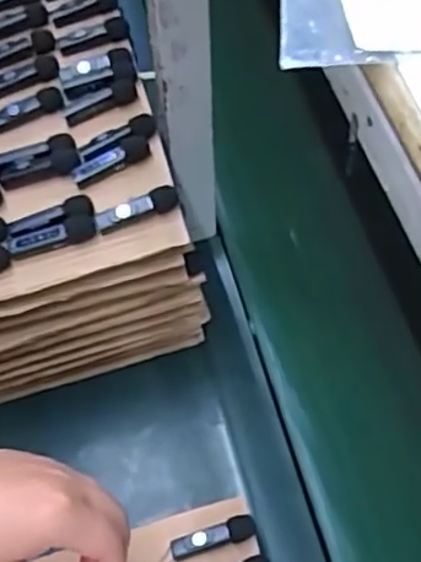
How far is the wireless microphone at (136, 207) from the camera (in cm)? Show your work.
Edge pixels: (95, 223), (177, 195)
Actual size across the view ≈ 6.7 cm
Size in pixels = √((177 - 95)² + (223 - 195)²) = 87 px
Focal length ≈ 710 px
Distance = focal length · actual size / size in pixels = 710 · 6.7 / 87 = 54.7 cm
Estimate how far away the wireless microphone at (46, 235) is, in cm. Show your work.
Edge pixels: (6, 247), (96, 225)
Actual size across the view ≈ 7.1 cm
Size in pixels = √((96 - 6)² + (247 - 225)²) = 93 px
Distance = focal length · actual size / size in pixels = 710 · 7.1 / 93 = 54.2 cm
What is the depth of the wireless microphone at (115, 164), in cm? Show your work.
Edge pixels: (73, 180), (148, 142)
Actual size across the view ≈ 6.8 cm
Size in pixels = √((148 - 73)² + (180 - 142)²) = 84 px
Distance = focal length · actual size / size in pixels = 710 · 6.8 / 84 = 57.5 cm
